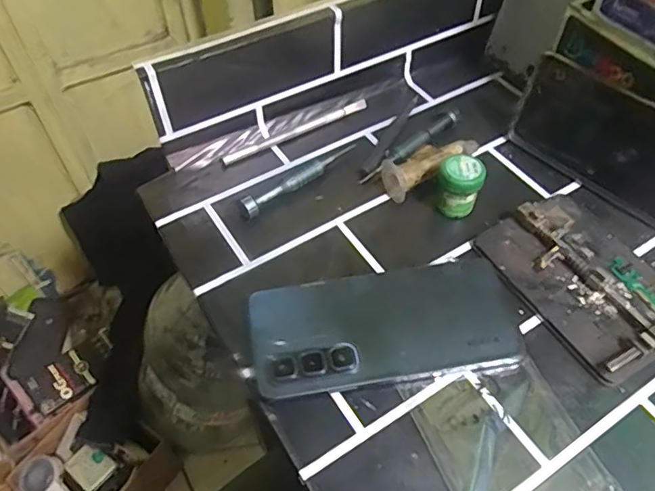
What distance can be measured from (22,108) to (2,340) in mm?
434

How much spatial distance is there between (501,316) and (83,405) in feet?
2.892

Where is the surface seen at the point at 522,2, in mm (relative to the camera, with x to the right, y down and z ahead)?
(180, -225, 502)

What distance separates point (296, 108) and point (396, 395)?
26.2 centimetres

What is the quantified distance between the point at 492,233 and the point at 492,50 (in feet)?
0.774

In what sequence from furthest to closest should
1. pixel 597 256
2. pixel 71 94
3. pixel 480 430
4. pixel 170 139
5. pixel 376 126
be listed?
pixel 71 94 > pixel 376 126 > pixel 170 139 > pixel 597 256 > pixel 480 430

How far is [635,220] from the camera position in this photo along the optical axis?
41.2 centimetres

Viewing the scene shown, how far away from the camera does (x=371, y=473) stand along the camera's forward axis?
0.299 metres

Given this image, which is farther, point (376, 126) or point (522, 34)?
point (522, 34)

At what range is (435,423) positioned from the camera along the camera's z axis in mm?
315

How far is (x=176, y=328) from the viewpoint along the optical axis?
85.4cm

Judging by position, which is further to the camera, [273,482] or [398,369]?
[273,482]

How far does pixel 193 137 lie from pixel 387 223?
167mm

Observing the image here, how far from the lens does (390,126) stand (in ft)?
1.541

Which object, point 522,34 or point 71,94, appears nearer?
point 522,34

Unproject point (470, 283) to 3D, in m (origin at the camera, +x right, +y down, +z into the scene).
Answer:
(0.096, 0.026, 0.363)

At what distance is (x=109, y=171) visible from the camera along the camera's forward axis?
1064mm

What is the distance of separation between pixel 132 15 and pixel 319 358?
80.2cm

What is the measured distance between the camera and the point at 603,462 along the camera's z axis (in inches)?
11.85

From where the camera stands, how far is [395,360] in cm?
33.0

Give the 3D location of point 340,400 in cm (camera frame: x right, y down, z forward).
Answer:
(0.7, 9.3, 32.4)

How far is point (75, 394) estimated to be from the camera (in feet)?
3.275

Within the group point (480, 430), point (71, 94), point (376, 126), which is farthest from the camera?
point (71, 94)
